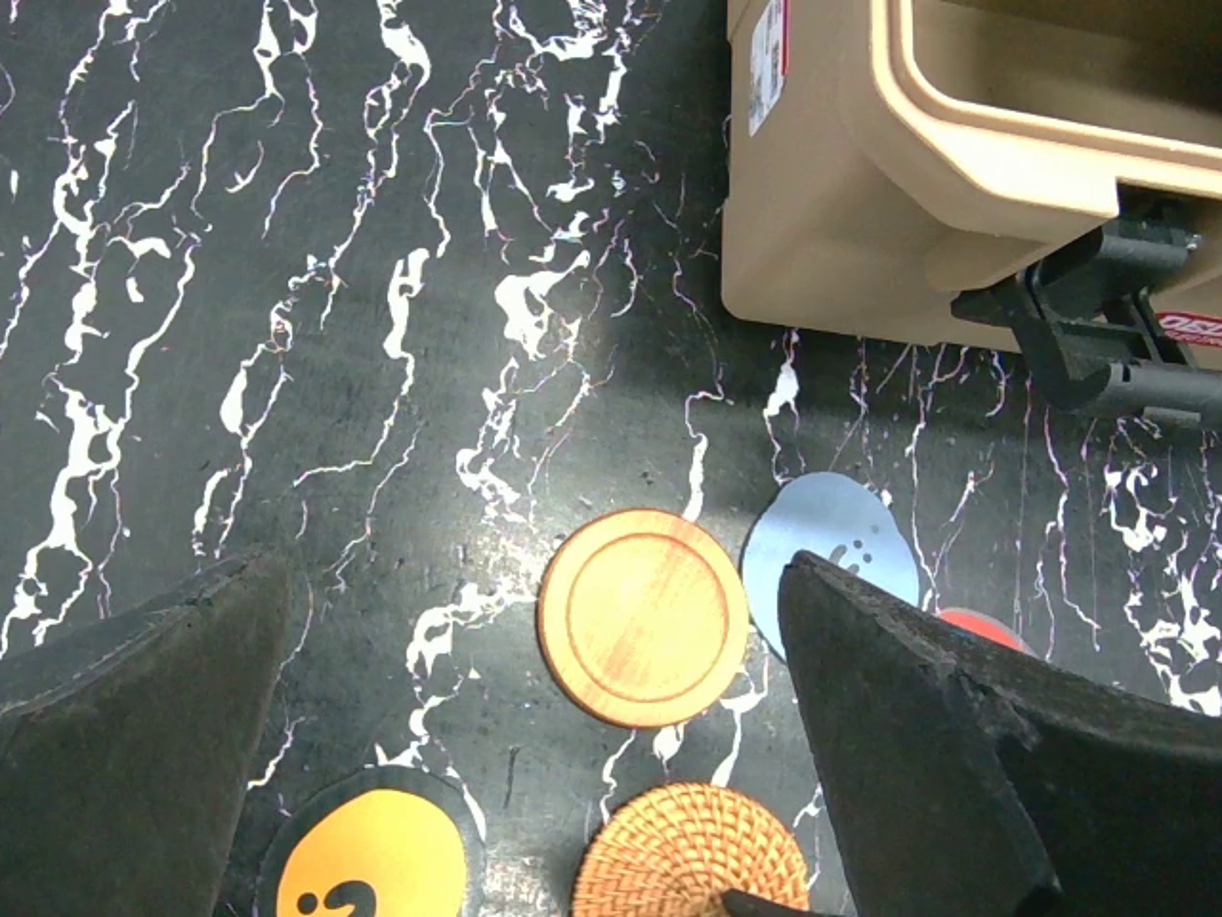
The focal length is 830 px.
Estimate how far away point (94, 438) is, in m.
0.328
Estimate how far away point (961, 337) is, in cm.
37.1
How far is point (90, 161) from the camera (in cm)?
35.0
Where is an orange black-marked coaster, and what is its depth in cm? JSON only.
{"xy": [377, 854], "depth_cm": 31.2}
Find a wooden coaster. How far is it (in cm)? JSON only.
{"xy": [640, 602], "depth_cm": 34.4}
